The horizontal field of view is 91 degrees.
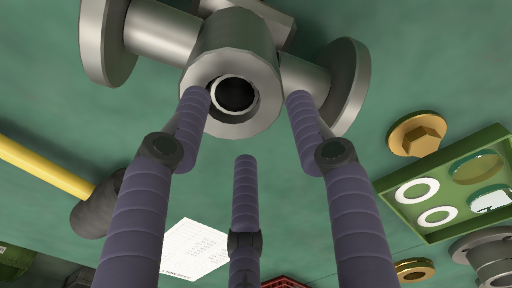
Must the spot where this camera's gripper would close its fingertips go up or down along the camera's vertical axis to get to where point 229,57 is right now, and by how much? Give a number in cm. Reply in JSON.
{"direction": "up", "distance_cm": 3.9}

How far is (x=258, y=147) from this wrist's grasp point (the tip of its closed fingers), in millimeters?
171

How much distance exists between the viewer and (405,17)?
8.20 inches

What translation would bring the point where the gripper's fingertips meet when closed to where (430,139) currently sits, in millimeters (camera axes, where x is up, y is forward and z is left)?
(0, 135, -186)

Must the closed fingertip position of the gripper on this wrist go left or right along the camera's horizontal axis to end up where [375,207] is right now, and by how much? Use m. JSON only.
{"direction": "right", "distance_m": 0.038}

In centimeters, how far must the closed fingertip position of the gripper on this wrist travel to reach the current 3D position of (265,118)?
2.6

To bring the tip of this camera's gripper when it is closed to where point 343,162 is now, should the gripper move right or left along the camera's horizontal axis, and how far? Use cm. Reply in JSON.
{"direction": "right", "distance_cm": 3.2}

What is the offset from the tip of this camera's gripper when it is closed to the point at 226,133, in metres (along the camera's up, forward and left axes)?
(0.002, 0.029, 0.014)

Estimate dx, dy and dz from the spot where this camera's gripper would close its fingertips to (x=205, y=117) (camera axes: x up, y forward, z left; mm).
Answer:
(8, -18, 18)

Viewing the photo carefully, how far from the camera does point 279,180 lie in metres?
0.341

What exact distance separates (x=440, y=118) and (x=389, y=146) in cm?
5.6

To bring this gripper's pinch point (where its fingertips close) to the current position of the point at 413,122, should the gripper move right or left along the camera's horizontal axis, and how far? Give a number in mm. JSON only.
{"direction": "right", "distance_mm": 171}

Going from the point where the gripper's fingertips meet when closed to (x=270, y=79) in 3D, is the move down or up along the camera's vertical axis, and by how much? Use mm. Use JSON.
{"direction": "up", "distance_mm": 30}

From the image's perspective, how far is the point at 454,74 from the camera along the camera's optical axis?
0.244m

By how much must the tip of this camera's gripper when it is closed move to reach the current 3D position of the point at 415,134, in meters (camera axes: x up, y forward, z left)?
(0.006, 0.140, -0.173)

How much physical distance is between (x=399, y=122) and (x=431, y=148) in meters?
0.044

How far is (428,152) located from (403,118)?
1.87 inches

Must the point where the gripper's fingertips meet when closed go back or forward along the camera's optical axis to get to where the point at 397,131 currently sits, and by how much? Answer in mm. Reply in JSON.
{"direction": "forward", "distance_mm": 147}

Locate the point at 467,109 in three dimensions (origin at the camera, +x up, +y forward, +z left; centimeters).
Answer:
(3.7, 27.1, -22.6)

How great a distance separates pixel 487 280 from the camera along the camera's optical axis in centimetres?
43.0
